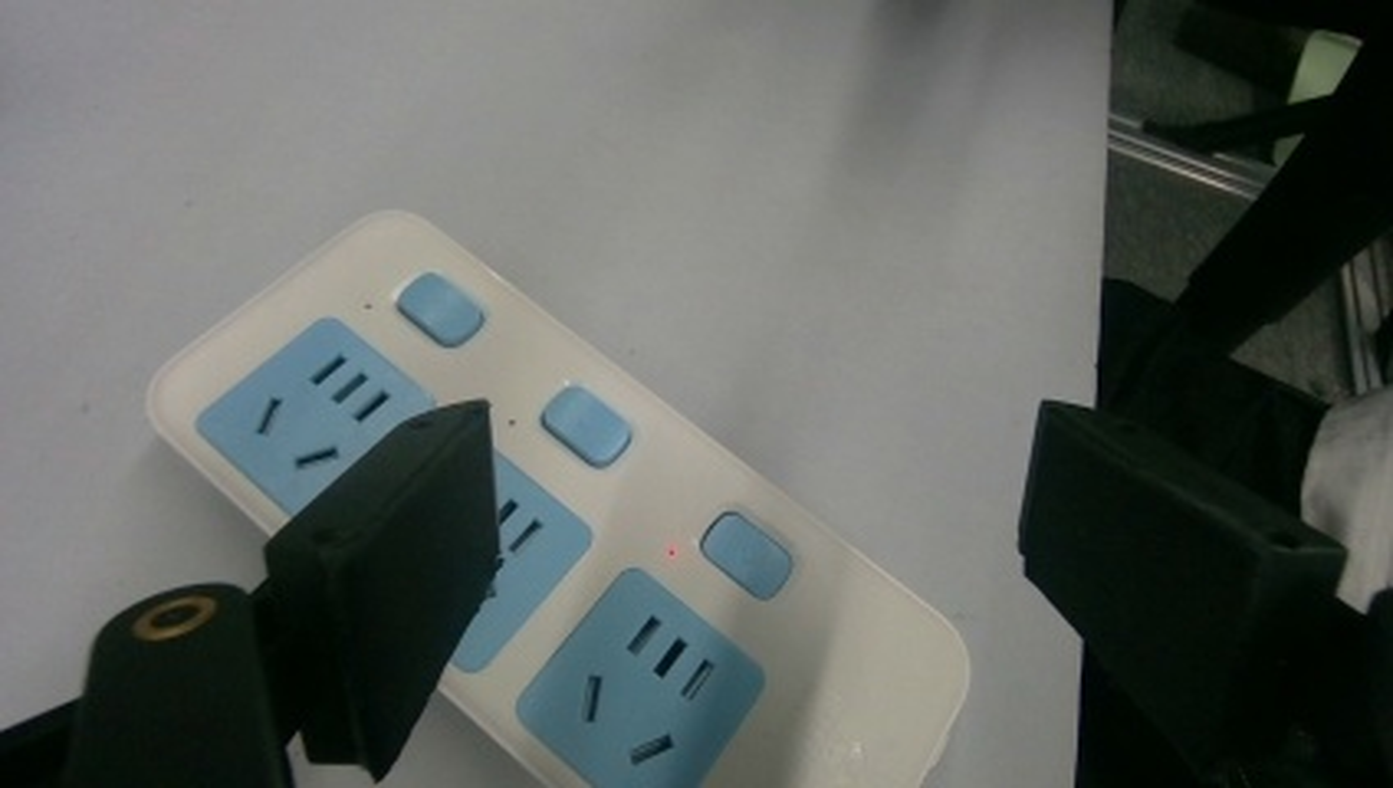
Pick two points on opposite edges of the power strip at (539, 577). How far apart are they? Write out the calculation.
Real span ≈ 6.8 cm
Edge pixels: (450, 693), (669, 409)
Apparent span = √((669 - 450)² + (693 - 409)²) = 359 px
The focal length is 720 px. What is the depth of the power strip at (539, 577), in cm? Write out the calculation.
Depth = focal length × real span / apparent span = 720 × 6.8 / 359 = 13.6 cm
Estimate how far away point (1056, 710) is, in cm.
16.9
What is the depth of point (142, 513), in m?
0.159
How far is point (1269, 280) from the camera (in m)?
0.419
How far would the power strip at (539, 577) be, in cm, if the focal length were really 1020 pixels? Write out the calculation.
Depth = focal length × real span / apparent span = 1020 × 6.8 / 359 = 19.3 cm
